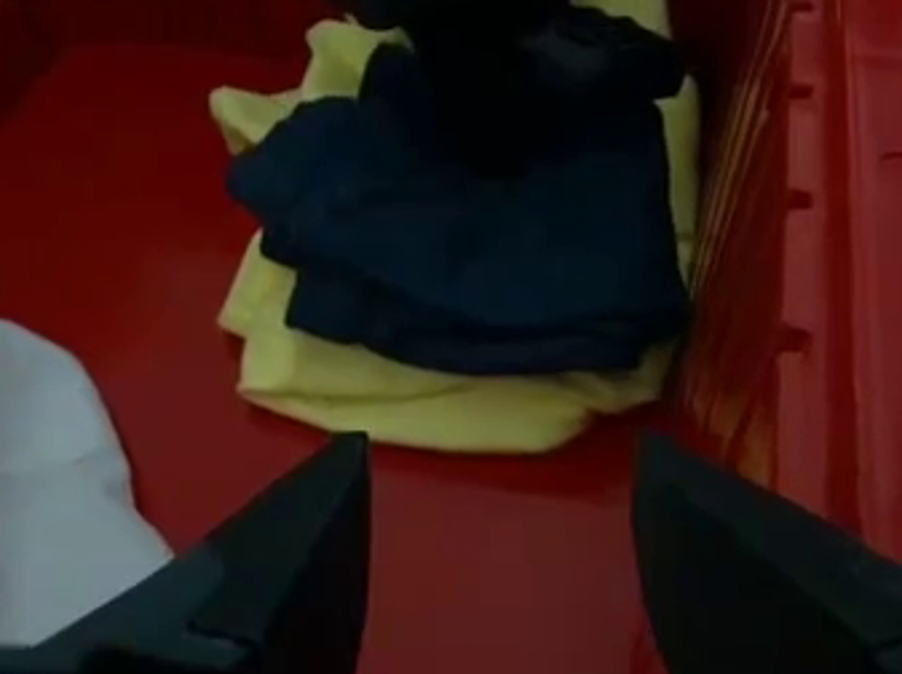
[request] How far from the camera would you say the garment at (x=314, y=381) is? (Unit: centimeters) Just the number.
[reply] 27.5
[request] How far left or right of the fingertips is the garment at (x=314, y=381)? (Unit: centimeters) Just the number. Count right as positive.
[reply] -5.1
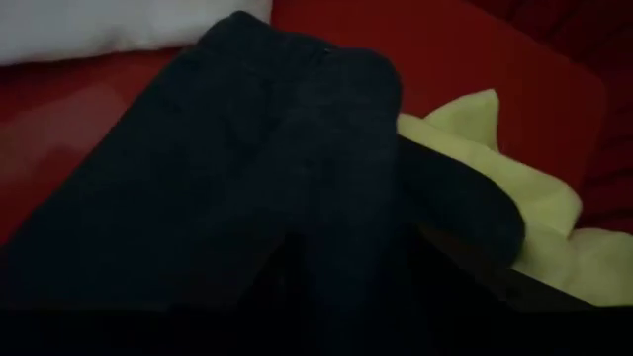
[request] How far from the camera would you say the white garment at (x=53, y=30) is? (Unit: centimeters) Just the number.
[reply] 18.6
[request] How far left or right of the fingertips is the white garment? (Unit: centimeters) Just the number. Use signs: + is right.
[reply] -16.5
